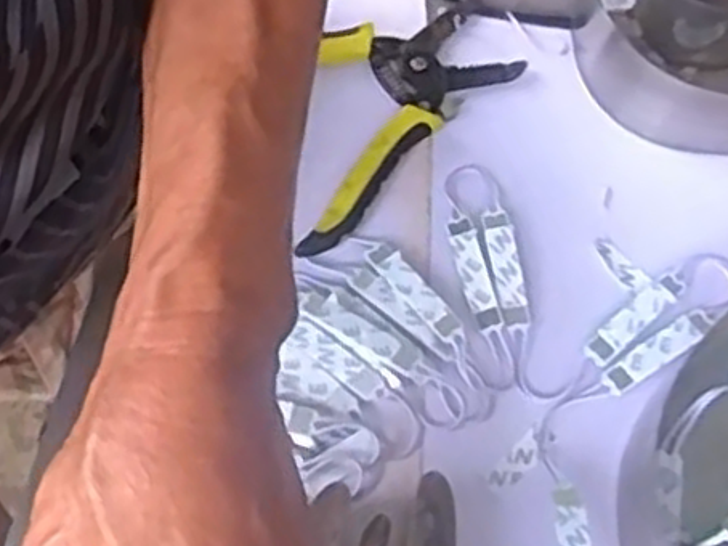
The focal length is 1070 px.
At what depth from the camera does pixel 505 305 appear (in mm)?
497

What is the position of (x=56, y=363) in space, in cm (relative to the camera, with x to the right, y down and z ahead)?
(-15.4, 4.5, 52.5)

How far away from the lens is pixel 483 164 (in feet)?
1.754

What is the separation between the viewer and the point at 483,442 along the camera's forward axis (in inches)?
18.70

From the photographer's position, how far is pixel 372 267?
498 millimetres

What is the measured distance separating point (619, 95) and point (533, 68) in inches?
1.84

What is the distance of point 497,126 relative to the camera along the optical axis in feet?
1.787

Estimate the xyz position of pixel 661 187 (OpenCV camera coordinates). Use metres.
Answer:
(0.145, -0.044, 0.540)

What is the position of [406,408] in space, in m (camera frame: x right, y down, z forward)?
(0.017, 0.058, 0.474)

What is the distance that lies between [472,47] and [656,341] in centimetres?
18.0

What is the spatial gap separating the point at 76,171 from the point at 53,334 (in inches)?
7.74

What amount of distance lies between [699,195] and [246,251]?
313 millimetres

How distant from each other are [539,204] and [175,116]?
0.873 feet

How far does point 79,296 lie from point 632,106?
29.1cm

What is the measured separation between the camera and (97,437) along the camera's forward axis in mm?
271

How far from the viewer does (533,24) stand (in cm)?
57.2

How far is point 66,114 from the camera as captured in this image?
31.0 cm

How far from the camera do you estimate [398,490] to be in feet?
1.538
